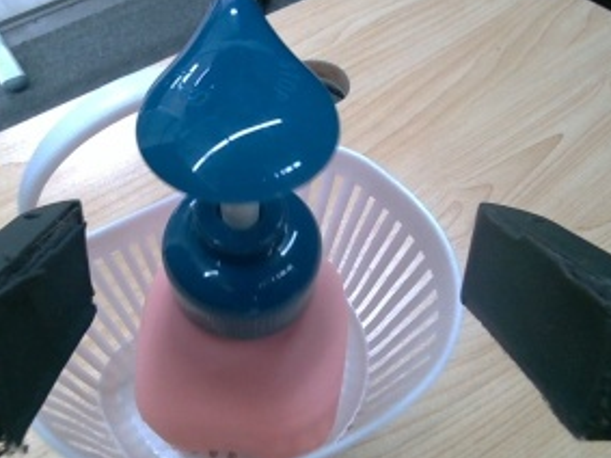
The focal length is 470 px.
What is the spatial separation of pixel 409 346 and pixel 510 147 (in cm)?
19.9

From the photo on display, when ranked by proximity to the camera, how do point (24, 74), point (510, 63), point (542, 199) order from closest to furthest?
point (542, 199) < point (510, 63) < point (24, 74)

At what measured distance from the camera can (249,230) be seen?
3.78 inches

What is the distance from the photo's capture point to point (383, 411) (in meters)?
0.128

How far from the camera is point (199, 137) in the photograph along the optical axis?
0.069 m

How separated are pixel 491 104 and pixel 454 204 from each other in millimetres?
94

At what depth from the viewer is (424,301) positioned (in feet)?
0.531

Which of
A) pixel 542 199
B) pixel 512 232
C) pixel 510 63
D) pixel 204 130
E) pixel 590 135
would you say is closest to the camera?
pixel 204 130

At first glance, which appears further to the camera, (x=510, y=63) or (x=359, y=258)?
(x=510, y=63)

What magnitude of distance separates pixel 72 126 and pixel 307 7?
0.320 m

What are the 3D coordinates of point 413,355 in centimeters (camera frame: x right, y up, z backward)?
(3.4, -4.1, -15.7)

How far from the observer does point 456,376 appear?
0.754 ft

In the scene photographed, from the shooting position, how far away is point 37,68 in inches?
48.37

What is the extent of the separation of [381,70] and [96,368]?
27.5cm

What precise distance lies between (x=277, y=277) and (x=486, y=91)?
0.967 ft

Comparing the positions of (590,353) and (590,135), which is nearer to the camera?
(590,353)

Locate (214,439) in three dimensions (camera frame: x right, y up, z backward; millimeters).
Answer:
(-25, -59, -128)

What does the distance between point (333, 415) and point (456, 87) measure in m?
0.276

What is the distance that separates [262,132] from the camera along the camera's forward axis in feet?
0.229

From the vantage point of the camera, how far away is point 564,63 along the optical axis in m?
0.367

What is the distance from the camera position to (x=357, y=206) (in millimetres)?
185

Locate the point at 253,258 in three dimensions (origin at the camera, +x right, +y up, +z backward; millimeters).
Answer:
(-11, -6, -98)

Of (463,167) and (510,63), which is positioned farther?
(510,63)
